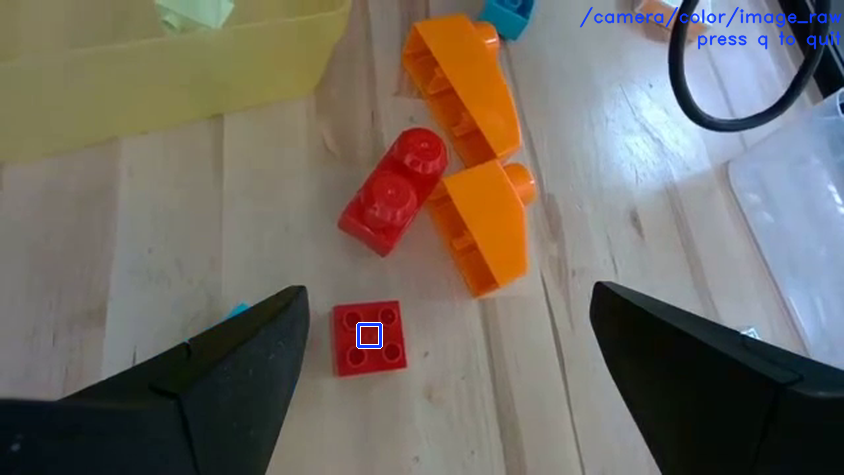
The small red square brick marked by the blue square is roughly 3.2 cm across.
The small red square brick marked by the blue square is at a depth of 19.7 cm.
